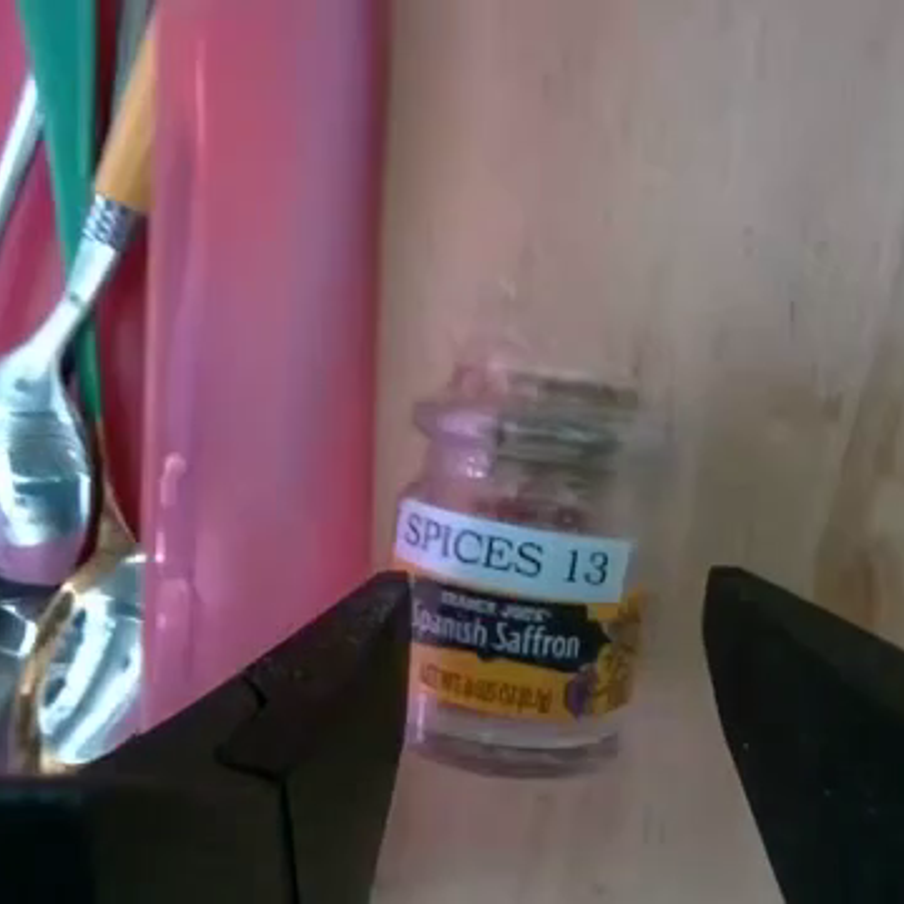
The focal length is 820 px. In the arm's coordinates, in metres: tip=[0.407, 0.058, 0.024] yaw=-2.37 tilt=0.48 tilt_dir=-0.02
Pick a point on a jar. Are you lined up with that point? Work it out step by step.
Jar: at (518, 606)
Going straight down, the gripper lands at: (559, 601)
Gap right in the picture ≈ -0.006 m
Gap up in the picture ≈ 0.000 m
Picture right, in the arm's axes = (cos(yaw), sin(yaw)) = (cos(-2.37), sin(-2.37)) = (-0.717, -0.697)
Picture up, in the arm's axes = (-sin(yaw), cos(yaw)) = (0.697, -0.717)
Move = gap right · picture right + gap up · picture up = -0.006 · (-0.717, -0.697) + 0.000 · (0.697, -0.717) = (0.004, 0.004) m
Target = tip + move = (0.407, 0.058) + (0.004, 0.004) = (0.411, 0.062) m
Length of the move = √(0.004² + 0.004²) = 0.006 m
Lined up (within 0.02 m)? 0.006 < 0.02, so yes
